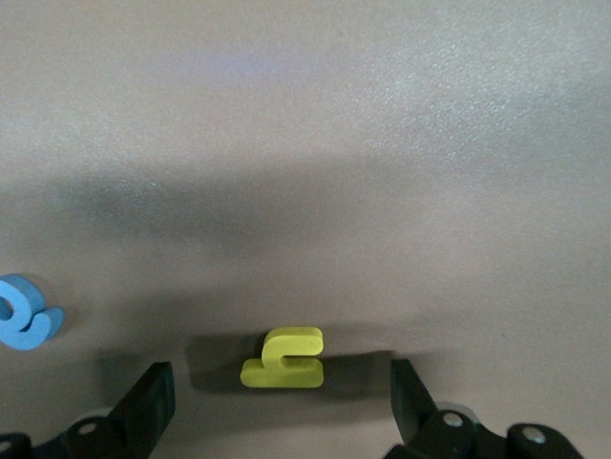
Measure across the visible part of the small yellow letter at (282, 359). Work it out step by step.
Actual size ≈ 2.4 cm
Endpoints: (282, 327), (282, 388)
Size in pixels = 388 - 327 = 61 px
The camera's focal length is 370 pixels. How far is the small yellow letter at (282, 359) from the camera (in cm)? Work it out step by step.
Depth = focal length · actual size / size in pixels = 370 · 2.4 / 61 = 14.6 cm
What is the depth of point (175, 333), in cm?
15.3
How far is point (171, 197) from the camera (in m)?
0.141
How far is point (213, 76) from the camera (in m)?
0.131
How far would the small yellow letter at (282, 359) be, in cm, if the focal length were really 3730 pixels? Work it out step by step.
Depth = focal length · actual size / size in pixels = 3730 · 2.4 / 61 = 146.8 cm
